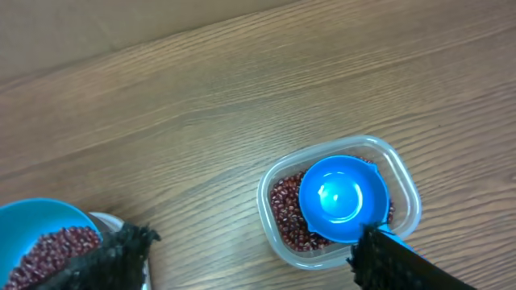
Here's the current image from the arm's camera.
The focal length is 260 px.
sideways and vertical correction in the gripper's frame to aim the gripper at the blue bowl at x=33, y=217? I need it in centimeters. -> 23.6 cm left; 11.3 cm down.
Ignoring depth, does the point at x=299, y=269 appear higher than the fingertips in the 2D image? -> No.
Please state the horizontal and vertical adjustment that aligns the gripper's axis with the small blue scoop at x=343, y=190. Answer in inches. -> 3.8 in right; 3.8 in down.
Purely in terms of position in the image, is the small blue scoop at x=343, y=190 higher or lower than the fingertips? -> Higher.
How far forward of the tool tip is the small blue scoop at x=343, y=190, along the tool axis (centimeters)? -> About 17.3 cm.
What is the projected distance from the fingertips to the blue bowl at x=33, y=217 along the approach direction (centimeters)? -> About 14.3 cm.
